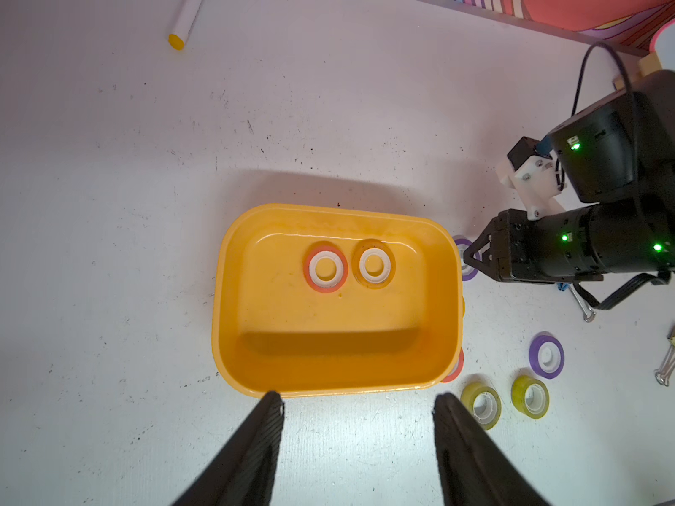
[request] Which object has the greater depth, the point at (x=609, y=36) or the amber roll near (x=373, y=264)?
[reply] the point at (x=609, y=36)
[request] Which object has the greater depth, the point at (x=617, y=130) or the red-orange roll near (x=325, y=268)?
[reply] the red-orange roll near (x=325, y=268)
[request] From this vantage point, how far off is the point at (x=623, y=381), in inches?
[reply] 15.9 in
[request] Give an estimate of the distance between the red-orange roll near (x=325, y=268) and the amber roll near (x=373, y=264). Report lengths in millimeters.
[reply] 60 mm
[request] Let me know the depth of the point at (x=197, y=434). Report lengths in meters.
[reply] 0.299 m
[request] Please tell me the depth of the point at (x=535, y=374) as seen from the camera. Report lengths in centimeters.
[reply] 37.8 cm
